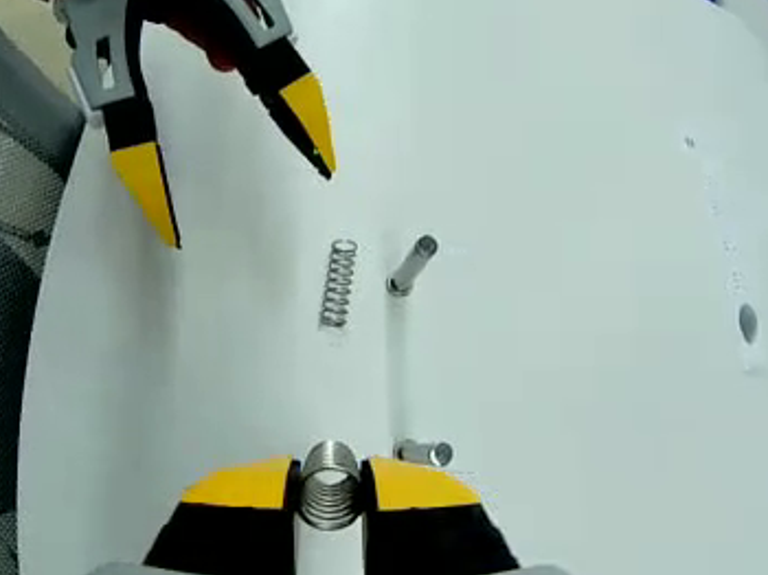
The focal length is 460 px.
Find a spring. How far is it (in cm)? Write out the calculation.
Pixel: (345, 249)
Edges: (331, 328), (345, 239)
Span in the image = √((345 − 331)² + (328 − 239)²) = 90 px
Actual span ≈ 5.7 cm
Distance from the camera = focal length × actual span / span in the image = 460 × 5.7 / 90 = 29.1 cm
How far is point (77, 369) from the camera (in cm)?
23.6
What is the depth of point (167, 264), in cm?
27.1
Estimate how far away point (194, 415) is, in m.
0.235
